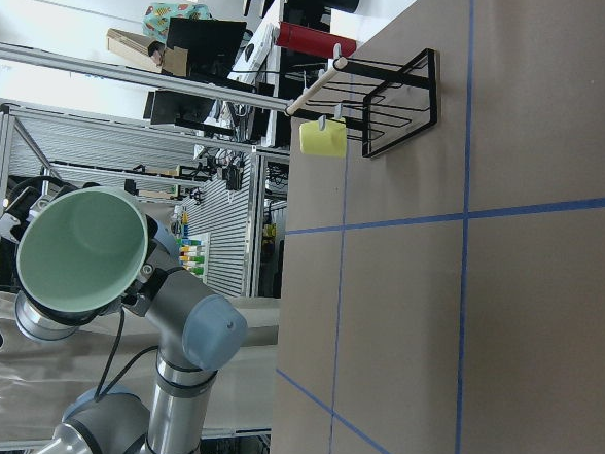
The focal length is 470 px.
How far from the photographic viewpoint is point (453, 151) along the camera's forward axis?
2.368 ft

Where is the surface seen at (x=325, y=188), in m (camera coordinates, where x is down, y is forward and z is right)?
(-0.095, 1.175, 0.057)

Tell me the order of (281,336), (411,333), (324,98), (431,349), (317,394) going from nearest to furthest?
(431,349), (411,333), (317,394), (324,98), (281,336)

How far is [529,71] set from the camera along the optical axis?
59.1 cm

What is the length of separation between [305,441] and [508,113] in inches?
36.03

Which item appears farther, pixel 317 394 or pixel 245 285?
pixel 245 285

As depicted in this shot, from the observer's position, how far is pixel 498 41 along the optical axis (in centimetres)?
64.6

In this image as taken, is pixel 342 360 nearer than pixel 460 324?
No

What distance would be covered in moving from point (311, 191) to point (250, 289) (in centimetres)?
92.2

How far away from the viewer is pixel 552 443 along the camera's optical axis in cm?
52.5

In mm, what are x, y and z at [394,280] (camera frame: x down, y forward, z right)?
(96, 849, 164)

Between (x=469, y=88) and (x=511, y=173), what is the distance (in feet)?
0.540

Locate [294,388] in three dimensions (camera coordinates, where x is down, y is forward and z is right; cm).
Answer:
(42.9, 127.0, -2.0)

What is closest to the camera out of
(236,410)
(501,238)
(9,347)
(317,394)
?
(501,238)

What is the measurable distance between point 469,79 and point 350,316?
528 millimetres

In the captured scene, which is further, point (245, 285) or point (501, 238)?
point (245, 285)

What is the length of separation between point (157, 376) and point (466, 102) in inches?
22.29

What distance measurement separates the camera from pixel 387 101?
916 mm

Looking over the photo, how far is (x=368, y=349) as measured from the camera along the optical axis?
918 millimetres

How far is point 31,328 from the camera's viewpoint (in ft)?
1.830

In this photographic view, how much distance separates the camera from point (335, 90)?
1.161 m

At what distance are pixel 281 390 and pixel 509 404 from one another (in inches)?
34.55

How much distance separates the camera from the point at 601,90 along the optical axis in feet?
1.630
